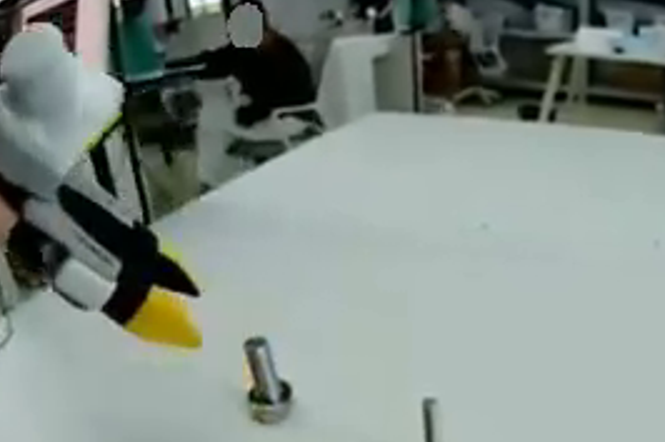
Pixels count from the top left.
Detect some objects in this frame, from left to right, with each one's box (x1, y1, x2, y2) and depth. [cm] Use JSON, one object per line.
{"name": "small metal bolt", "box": [245, 337, 292, 425], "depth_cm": 37.9}
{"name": "white desk", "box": [318, 32, 415, 127], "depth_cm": 380.2}
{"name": "gray office chair", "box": [452, 12, 508, 105], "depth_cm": 477.6}

